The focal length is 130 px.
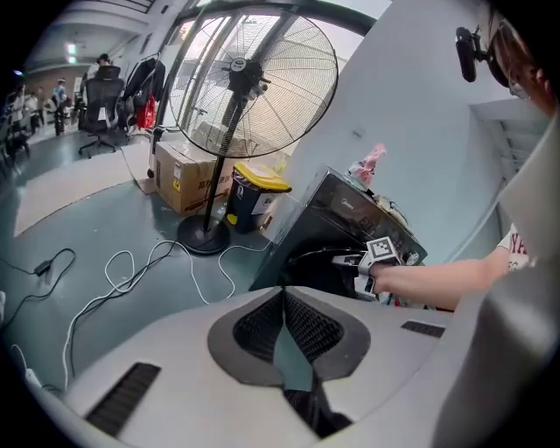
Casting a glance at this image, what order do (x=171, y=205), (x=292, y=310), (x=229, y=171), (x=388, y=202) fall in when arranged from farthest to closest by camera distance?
(x=229, y=171)
(x=171, y=205)
(x=388, y=202)
(x=292, y=310)

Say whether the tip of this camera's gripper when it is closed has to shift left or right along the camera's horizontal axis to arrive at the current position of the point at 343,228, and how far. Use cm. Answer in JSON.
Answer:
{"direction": "right", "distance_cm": 20.9}

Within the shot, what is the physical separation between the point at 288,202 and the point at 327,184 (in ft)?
2.410

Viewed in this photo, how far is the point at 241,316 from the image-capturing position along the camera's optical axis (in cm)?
6.5

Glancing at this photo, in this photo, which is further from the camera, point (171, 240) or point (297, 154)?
point (297, 154)

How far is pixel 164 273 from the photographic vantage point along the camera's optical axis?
609mm

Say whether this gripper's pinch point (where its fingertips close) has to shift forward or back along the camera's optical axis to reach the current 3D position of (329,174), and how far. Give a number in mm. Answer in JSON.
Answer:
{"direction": "forward", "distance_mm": 269}

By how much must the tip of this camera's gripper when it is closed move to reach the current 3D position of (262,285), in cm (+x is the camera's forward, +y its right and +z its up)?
(61.0, -11.1, -30.9)

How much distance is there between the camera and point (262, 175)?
915 millimetres

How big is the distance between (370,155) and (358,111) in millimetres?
661

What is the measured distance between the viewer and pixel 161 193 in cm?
92.6

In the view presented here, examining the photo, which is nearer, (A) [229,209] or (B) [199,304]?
(B) [199,304]

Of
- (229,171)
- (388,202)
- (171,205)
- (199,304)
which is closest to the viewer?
(388,202)

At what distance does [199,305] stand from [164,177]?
0.975 meters

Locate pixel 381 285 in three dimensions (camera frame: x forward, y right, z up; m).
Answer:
(0.258, 0.243, -0.152)

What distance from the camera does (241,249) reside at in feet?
3.423

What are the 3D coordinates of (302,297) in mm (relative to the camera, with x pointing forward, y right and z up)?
(89, 16, -54)

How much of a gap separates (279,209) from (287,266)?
67.8cm

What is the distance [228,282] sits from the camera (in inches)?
31.37

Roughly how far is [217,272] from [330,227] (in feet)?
2.499

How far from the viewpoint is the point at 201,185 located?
3.223 feet

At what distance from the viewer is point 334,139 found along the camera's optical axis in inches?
35.43

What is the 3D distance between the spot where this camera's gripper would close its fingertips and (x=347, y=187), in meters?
0.372

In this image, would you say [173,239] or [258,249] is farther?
[258,249]

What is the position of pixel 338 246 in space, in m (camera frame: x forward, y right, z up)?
(0.467, 0.214, -0.086)

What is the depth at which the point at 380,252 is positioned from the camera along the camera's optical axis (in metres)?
0.286

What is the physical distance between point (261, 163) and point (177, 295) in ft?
4.362
